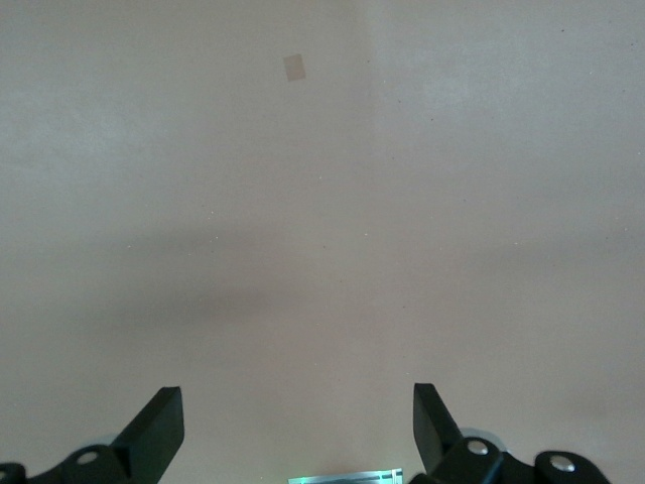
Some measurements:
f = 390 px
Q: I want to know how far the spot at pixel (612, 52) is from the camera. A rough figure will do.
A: 499 mm
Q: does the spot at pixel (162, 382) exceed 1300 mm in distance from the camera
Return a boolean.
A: False
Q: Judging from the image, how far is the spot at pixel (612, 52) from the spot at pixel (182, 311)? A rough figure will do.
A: 682 mm
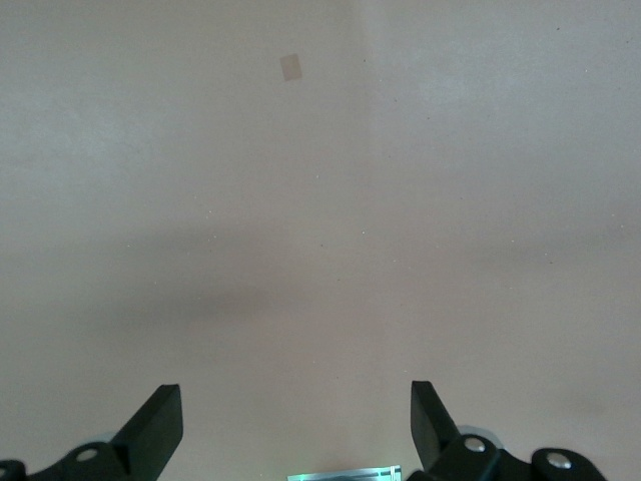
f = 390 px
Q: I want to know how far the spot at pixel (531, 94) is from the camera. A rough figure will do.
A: 510 mm
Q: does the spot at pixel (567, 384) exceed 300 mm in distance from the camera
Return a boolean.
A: True
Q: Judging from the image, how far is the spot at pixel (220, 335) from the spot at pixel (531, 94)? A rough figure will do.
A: 555 mm
